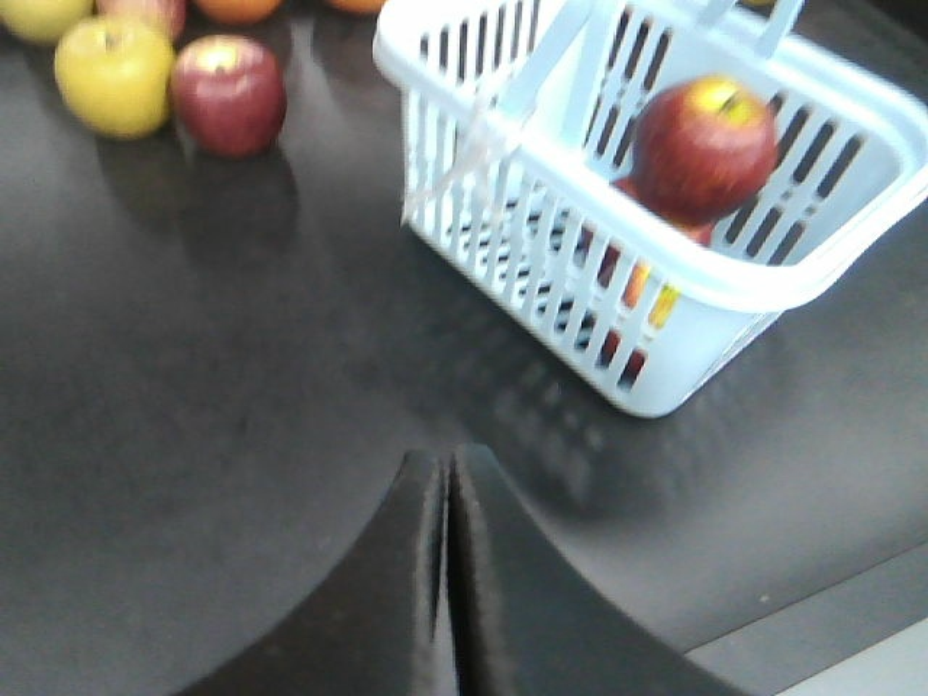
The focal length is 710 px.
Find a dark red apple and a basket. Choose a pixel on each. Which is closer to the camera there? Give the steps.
Dark red apple: at (703, 145), depth ≈ 35.5 cm
Basket: at (527, 93), depth ≈ 31.5 cm
Compare the depths: 31.5 < 35.5
Closer to the camera: basket
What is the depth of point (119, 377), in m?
0.401
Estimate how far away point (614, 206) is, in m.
0.304
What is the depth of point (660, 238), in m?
0.294
